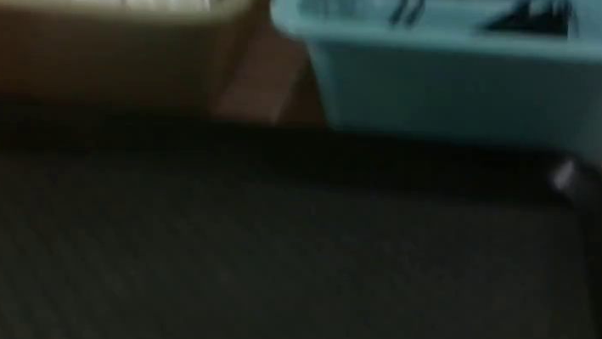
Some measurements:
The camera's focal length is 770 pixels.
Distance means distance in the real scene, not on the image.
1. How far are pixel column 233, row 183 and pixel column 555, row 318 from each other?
About 18.4 cm.
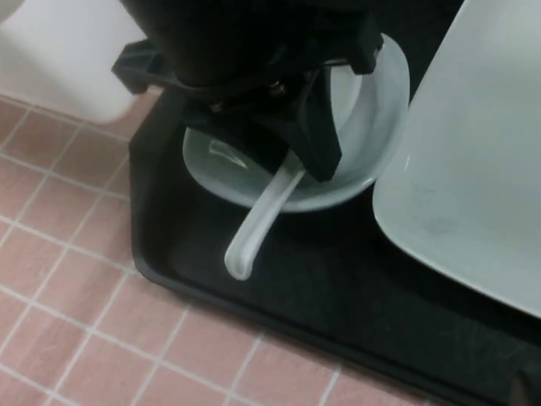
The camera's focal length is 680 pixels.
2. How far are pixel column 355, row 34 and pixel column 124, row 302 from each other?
About 21.6 cm.
